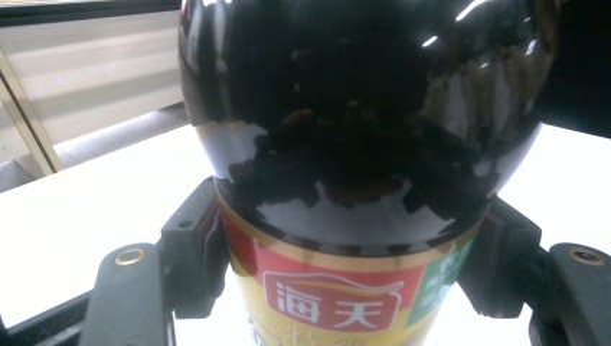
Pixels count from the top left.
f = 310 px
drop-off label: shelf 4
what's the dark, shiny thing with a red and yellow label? a bottle of dark liquid, likely soy sauce
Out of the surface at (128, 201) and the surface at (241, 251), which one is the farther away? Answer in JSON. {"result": "surface at (128, 201)"}
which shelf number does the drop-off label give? shelf 4
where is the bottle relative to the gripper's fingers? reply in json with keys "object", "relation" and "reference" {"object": "bottle", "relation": "between", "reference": "gripper fingers"}
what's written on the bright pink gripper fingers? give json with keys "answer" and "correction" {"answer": null, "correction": "the gripper fingers are black or dark grey, not bright pink, and no writing is visible on them"}
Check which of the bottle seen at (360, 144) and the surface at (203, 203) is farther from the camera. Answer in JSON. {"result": "surface at (203, 203)"}
